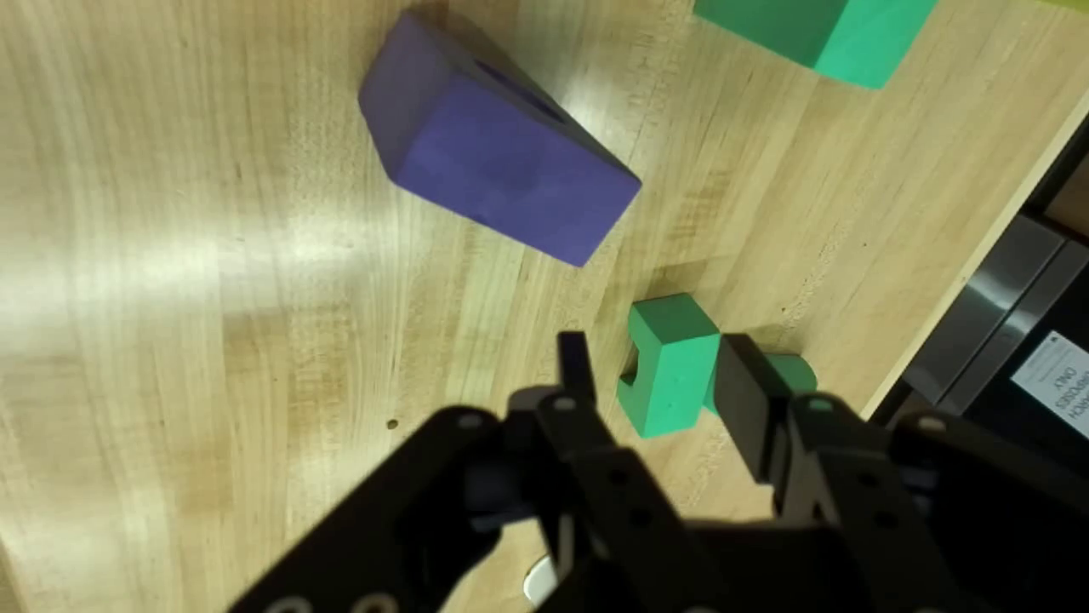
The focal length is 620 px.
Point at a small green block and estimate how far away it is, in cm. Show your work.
Position in the image: (670, 326)
Edge pixels: (656, 435), (679, 294)
Size in the image = √((679 − 656)² + (435 − 294)²) = 143 px
Real size ≈ 8.3 cm
Depth = focal length × real size / size in the image = 620 × 8.3 / 143 = 36.0 cm
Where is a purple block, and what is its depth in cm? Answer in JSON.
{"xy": [486, 150], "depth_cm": 17.7}
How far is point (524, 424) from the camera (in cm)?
12.5
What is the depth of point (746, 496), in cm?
54.1
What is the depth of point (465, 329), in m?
0.314
